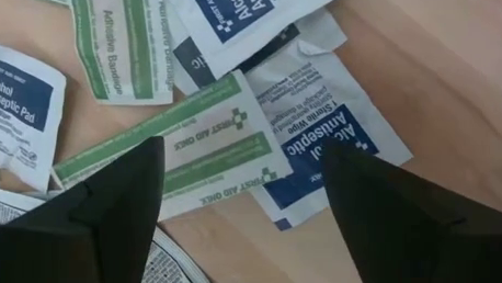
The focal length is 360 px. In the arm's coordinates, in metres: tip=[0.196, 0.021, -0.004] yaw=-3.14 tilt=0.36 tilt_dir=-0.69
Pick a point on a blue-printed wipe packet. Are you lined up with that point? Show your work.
Blue-printed wipe packet: pixel (330, 138)
Going straight down, the gripper lands at: (249, 147)
Offset right in the picture: about 0.024 m
Offset up in the picture: about 0.005 m
Picture right, in the arm's axes = (cos(yaw), sin(yaw)) = (cos(-3.14), sin(-3.14)) = (-1.000, -0.002)
Picture up, in the arm's axes = (-sin(yaw), cos(yaw)) = (0.002, -1.000)
Move = offset right * picture right + offset up * picture up = 0.024 * (-1.000, -0.002) + 0.005 * (0.002, -1.000) = (-0.024, -0.005) m
Goal = tip + move = (0.196, 0.021) + (-0.024, -0.005) = (0.172, 0.016) m
Length of the move = sqrt((-0.024)^2 + (-0.005)^2) = 0.025 m
Lined up (within 0.02 m)? 0.025 >= 0.02, so no
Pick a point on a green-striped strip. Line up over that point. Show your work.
Green-striped strip: pixel (178, 150)
Going straight down, the gripper lands at: (249, 147)
Offset right in the picture: about -0.025 m
Offset up in the picture: about -0.004 m
Picture right, in the arm's axes = (cos(yaw), sin(yaw)) = (cos(-3.14), sin(-3.14)) = (-1.000, -0.002)
Picture up, in the arm's axes = (-sin(yaw), cos(yaw)) = (0.002, -1.000)
Move = offset right * picture right + offset up * picture up = -0.025 * (-1.000, -0.002) + (-0.004) * (0.002, -1.000) = (0.025, 0.004) m
Goal = tip + move = (0.196, 0.021) + (0.025, 0.004) = (0.221, 0.025) m
Length of the move = sqrt(0.025^2 + 0.004^2) = 0.025 m
Lined up before moving (within 0.02 m)? 0.025 >= 0.02, so no
